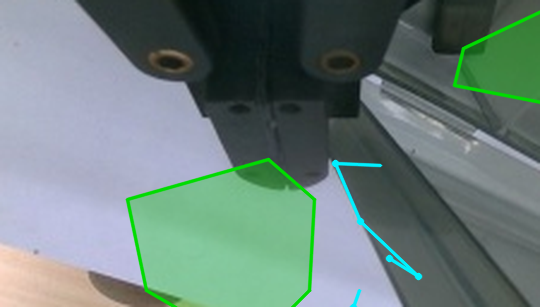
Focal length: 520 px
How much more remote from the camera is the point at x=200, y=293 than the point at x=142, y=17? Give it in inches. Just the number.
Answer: 7.0
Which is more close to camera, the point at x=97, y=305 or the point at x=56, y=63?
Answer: point at x=56, y=63
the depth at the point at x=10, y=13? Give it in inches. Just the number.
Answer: 6.4
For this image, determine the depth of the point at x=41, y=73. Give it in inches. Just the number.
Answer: 6.9
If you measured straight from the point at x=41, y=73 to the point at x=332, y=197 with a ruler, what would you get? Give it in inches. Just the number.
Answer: 4.3
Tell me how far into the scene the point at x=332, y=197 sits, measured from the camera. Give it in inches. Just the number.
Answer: 8.0
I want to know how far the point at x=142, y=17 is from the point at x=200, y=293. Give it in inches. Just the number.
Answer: 7.7
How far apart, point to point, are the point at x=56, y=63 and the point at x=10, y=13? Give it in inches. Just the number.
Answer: 0.7
